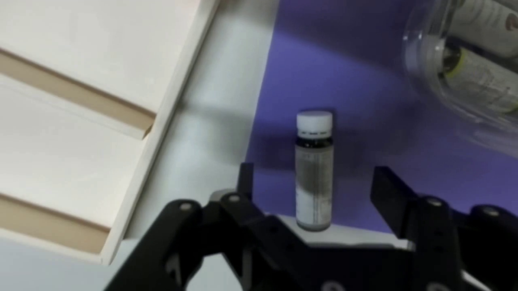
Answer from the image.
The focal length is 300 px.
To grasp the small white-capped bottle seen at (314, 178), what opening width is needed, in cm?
2.5cm.
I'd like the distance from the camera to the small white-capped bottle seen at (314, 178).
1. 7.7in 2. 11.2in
1
